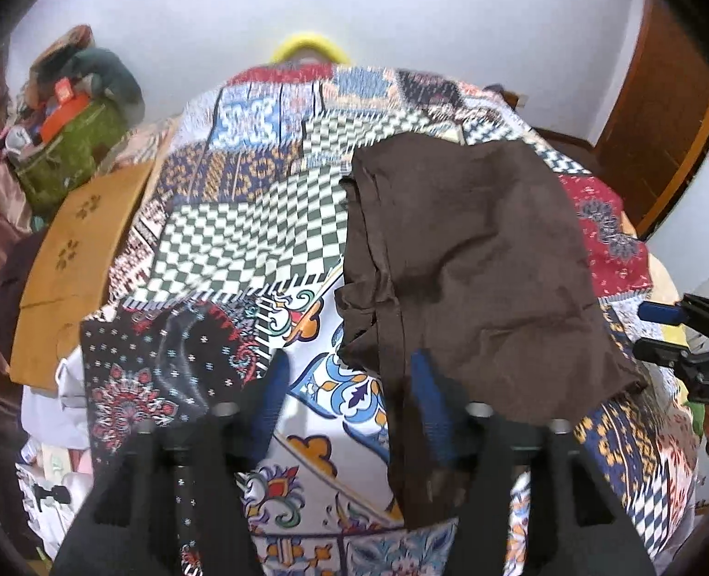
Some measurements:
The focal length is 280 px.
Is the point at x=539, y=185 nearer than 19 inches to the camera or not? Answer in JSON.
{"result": true}
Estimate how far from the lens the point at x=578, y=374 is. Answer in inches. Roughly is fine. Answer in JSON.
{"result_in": 6}
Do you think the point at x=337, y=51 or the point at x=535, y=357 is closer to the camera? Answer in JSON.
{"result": "point at x=535, y=357"}
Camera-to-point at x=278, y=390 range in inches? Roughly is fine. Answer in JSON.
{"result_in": 4}
